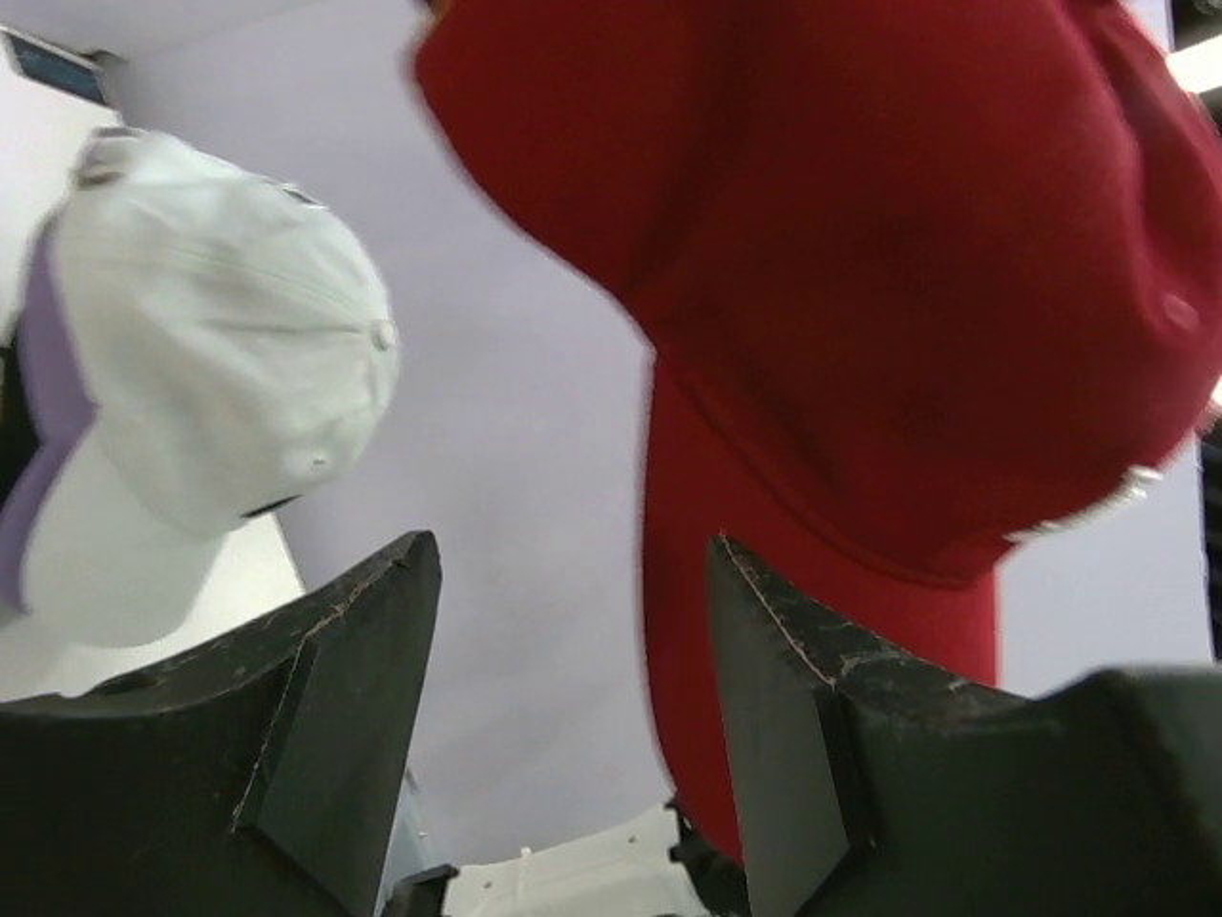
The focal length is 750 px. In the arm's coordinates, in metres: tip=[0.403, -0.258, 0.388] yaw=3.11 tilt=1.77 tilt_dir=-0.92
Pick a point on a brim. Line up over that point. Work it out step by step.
Brim: pixel (701, 491)
Going straight down, the gripper lands at: (569, 550)
Offset right in the image ~ 0.001 m
Offset up in the image ~ 0.021 m
Image right, in the arm's axes = (cos(yaw), sin(yaw)) = (cos(3.11), sin(3.11)) = (-1.000, 0.032)
Image up, in the arm's axes = (-sin(yaw), cos(yaw)) = (-0.032, -1.000)
Move = offset right * image right + offset up * image up = 0.001 * (-1.000, 0.032) + 0.021 * (-0.032, -1.000) = (-0.002, -0.021) m
Target = tip + move = (0.403, -0.258) + (-0.002, -0.021) = (0.401, -0.279) m
Length of the move = sqrt((-0.002)**2 + (-0.021)**2) = 0.021 m
Lined up already (within 0.02 m)? 0.021 >= 0.02, so no
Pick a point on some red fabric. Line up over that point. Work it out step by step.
Red fabric: pixel (905, 237)
Going straight down, the gripper lands at: (569, 550)
Offset right in the image ~ -0.039 m (measured parallel to the ground, though from here the point appears right of the landing spot)
Offset up in the image ~ -0.009 m (measured parallel to the ground, though from here the point appears above the landing spot)
Image right, in the arm's axes = (cos(yaw), sin(yaw)) = (cos(3.11), sin(3.11)) = (-1.000, 0.032)
Image up, in the arm's axes = (-sin(yaw), cos(yaw)) = (-0.032, -1.000)
Move = offset right * image right + offset up * image up = -0.039 * (-1.000, 0.032) + (-0.009) * (-0.032, -1.000) = (0.039, 0.008) m
Target = tip + move = (0.403, -0.258) + (0.039, 0.008) = (0.442, -0.250) m
Length of the move = sqrt(0.039**2 + 0.008**2) = 0.040 m
Lined up already (within 0.02 m)? 0.040 >= 0.02, so no
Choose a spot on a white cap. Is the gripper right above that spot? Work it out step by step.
White cap: pixel (205, 348)
Going straight down, the gripper lands at: (569, 550)
Offset right in the image ~ -0.084 m
Offset up in the image ~ 0.183 m
Image right, in the arm's axes = (cos(yaw), sin(yaw)) = (cos(3.11), sin(3.11)) = (-1.000, 0.032)
Image up, in the arm's axes = (-sin(yaw), cos(yaw)) = (-0.032, -1.000)
Move = offset right * image right + offset up * image up = -0.084 * (-1.000, 0.032) + 0.183 * (-0.032, -1.000) = (0.078, -0.186) m
Target = tip + move = (0.403, -0.258) + (0.078, -0.186) = (0.481, -0.444) m
Length of the move = sqrt(0.078**2 + (-0.186)**2) = 0.202 m
Lined up (within 0.02 m)? 0.202 >= 0.02, so no
